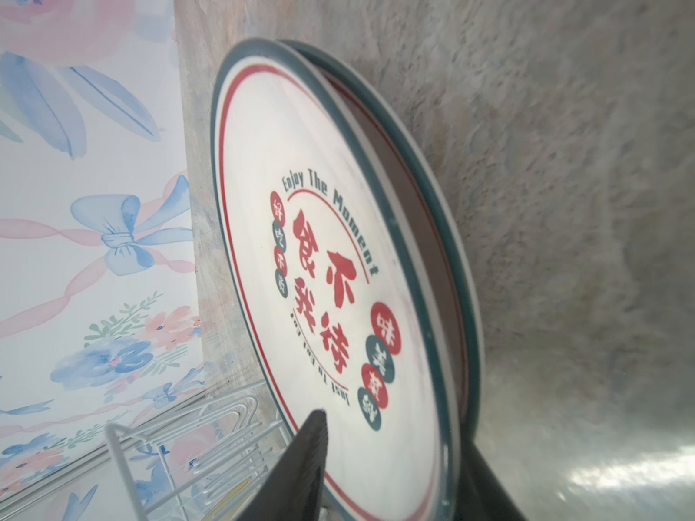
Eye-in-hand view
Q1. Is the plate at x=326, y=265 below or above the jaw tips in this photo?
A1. The plate at x=326, y=265 appears above the jaw tips in the photo.

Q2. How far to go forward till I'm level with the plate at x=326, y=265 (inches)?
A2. Depth-wise, along the approach, the plate at x=326, y=265 lies in front of the fingers by 2.2 inches.

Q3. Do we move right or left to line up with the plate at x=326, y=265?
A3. With respect to the fingers, the plate at x=326, y=265 is located on the left.

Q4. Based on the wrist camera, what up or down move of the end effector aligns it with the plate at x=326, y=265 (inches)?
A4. Viewed through the wrist-mounted camera, the plate at x=326, y=265 is displaced vertically from the gripper's boresight by 1.0 inches up.

